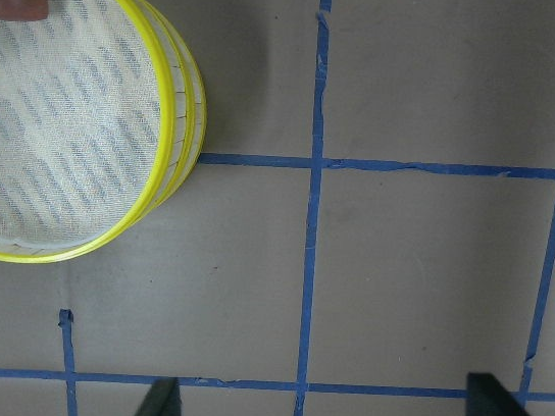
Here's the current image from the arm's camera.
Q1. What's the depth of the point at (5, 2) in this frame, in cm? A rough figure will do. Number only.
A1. 32

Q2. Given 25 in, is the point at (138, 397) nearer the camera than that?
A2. yes

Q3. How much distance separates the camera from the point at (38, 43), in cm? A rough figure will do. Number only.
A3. 34

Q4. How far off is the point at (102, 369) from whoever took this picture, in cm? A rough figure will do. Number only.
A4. 50

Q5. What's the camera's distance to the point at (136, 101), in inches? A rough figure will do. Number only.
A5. 14

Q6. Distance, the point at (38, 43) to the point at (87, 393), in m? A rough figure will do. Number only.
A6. 0.36

